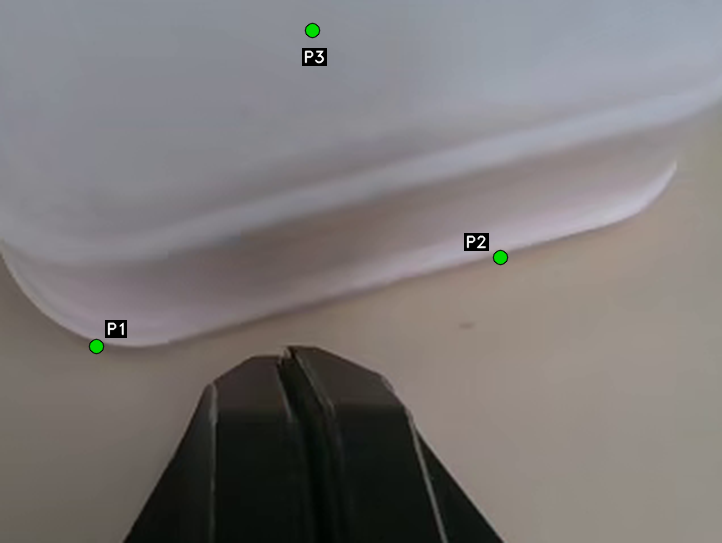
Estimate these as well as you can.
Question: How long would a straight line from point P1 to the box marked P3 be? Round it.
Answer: 0.05 meters

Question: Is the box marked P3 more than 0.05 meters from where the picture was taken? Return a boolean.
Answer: true

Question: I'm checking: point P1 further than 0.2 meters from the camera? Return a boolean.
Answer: false

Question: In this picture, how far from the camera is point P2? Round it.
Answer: 0.12 meters

